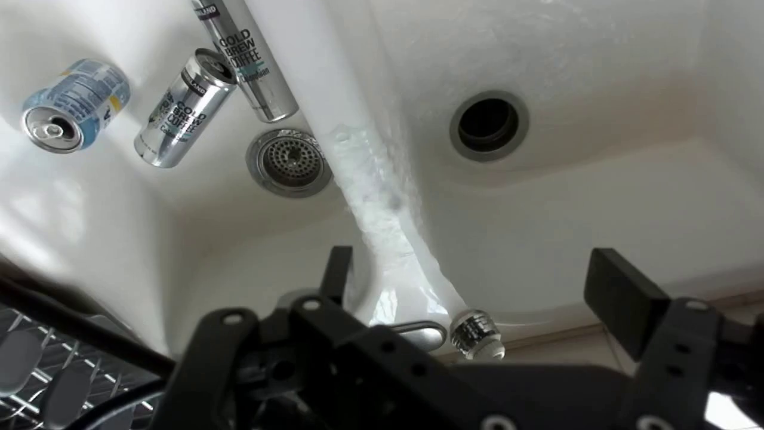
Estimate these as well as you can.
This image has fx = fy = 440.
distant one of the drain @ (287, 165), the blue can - The drain.
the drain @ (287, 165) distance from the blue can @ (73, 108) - 0.26 meters.
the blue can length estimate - 0.13 meters.
